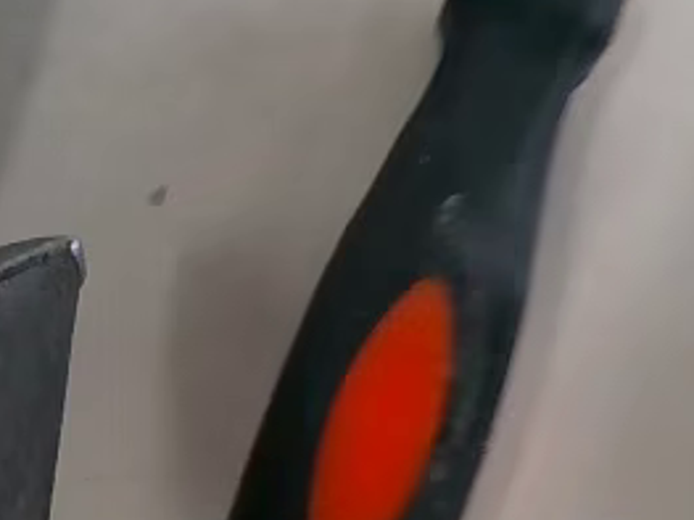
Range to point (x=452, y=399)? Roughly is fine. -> 114 mm
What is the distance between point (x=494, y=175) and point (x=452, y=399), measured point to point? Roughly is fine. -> 26 mm
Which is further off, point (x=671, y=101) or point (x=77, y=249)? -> Point (x=671, y=101)
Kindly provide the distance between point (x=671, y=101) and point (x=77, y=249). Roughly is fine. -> 75 mm
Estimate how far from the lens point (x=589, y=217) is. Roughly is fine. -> 127 mm
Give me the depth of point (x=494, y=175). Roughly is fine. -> 119 mm
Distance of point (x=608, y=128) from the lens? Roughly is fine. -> 129 mm
